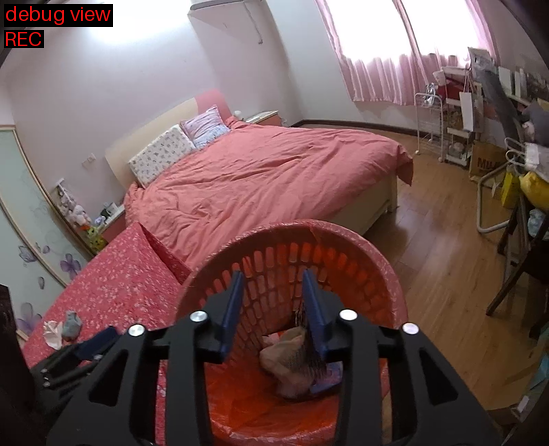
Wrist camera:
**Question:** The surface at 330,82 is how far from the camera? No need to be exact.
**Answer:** 7 feet

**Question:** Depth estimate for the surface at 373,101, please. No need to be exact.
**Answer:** 6 feet

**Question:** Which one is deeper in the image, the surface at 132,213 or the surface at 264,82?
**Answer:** The surface at 264,82

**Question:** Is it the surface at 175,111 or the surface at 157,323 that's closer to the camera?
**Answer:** The surface at 157,323

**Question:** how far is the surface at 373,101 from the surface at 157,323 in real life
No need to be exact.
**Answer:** 8 feet

